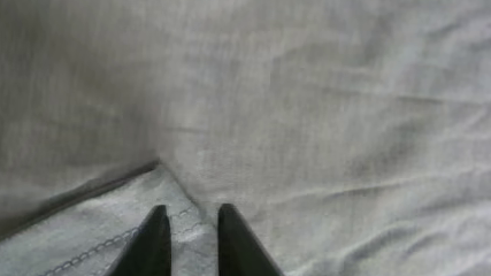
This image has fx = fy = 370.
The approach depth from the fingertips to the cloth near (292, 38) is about 5.1 centimeters.
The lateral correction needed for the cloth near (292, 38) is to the right.
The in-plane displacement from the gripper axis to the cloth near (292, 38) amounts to 3.3 centimeters to the right and 3.3 centimeters up.
